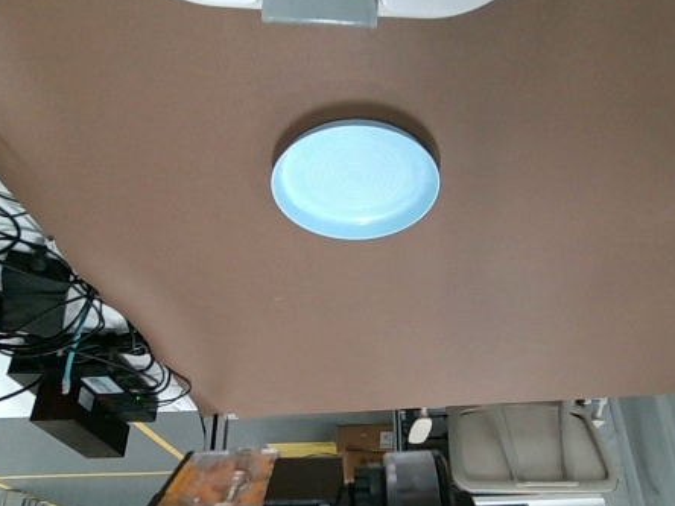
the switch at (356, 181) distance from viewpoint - 27.0 inches
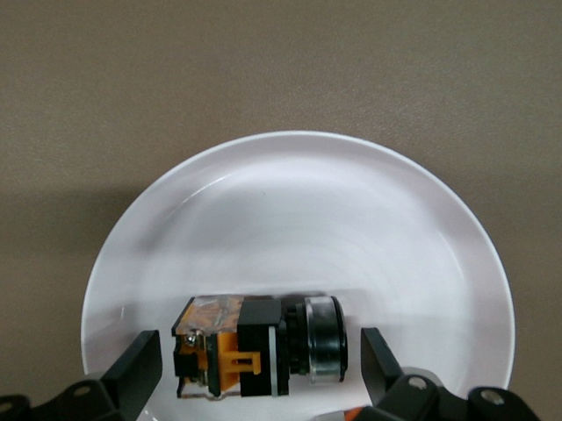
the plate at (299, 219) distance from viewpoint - 6.0 inches
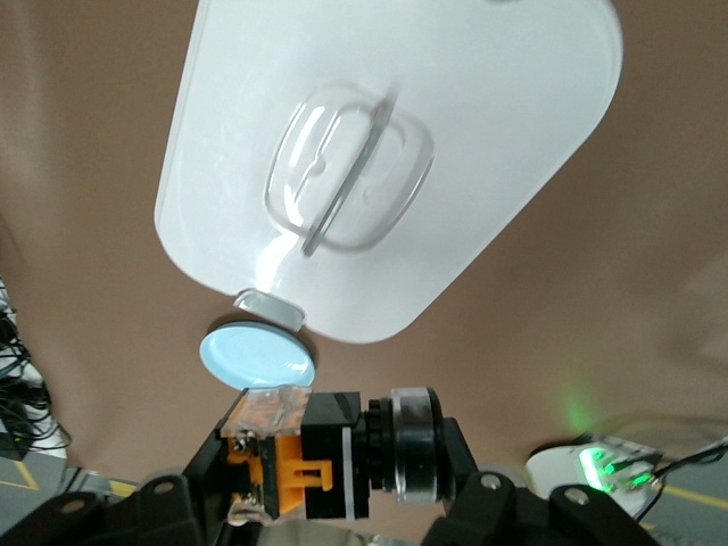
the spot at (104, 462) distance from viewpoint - 44.8 inches
